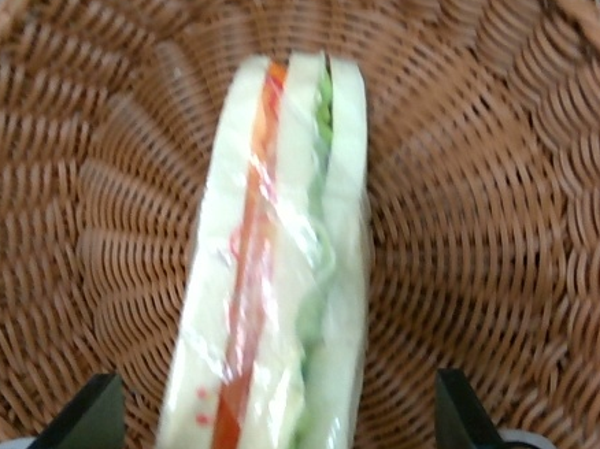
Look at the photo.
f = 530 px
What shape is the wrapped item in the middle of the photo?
It is long and narrow, tapering slightly toward the far end.

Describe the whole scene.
A sandwich in clear plastic wrap lies in a brown woven basket, with pale bread and red, orange and green filling showing. The dark tips of a gripper are visible at the lower left and lower right.

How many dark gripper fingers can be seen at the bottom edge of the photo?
Two gripper fingers.

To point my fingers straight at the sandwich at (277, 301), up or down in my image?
up

